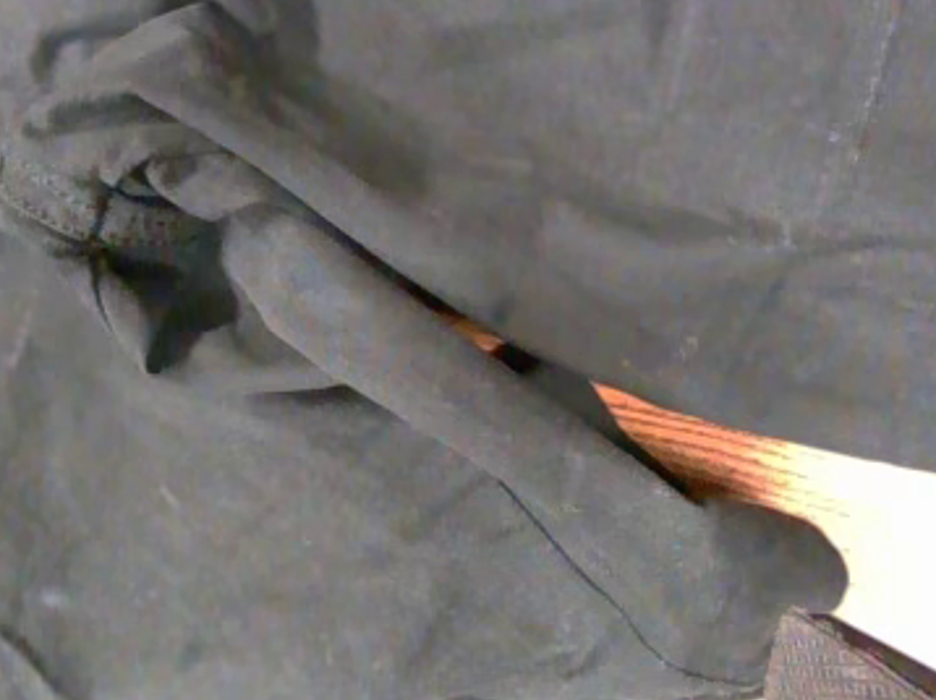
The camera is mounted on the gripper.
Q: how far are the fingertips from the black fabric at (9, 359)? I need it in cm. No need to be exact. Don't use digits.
twenty-three centimetres
